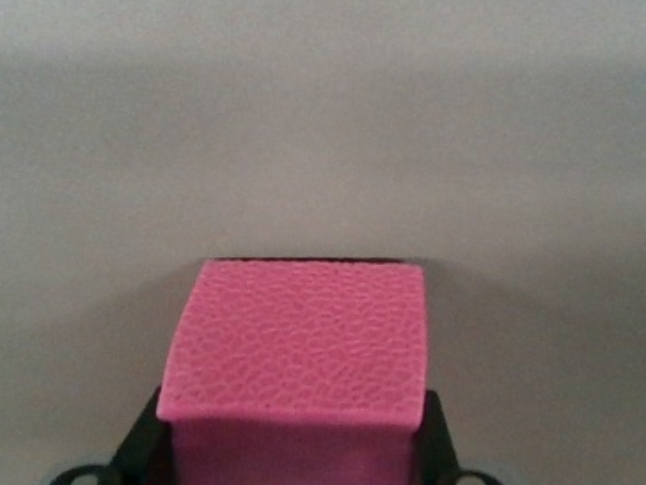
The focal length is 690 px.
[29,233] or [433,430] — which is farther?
[29,233]

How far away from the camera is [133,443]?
13.6cm

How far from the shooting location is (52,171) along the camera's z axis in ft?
0.599

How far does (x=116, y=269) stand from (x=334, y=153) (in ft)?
0.225

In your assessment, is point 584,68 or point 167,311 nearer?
point 584,68

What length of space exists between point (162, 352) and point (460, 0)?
0.128 m

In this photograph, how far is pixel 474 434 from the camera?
217mm

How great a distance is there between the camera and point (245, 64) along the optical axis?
0.174 meters

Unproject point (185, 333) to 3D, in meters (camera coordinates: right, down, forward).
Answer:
(-0.032, 0.021, 0.163)

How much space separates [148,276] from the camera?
19.4cm

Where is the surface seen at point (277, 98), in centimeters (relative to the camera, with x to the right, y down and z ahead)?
(-1.2, -3.7, 17.7)

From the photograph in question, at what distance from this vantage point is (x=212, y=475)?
0.148m

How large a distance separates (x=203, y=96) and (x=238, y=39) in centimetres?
1.7

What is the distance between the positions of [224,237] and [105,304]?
0.130ft

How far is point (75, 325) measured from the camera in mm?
199

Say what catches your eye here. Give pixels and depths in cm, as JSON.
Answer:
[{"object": "pink block", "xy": [293, 365], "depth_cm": 15.4}]

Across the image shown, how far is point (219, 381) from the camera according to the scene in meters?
0.150

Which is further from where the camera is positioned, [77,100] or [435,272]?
[435,272]
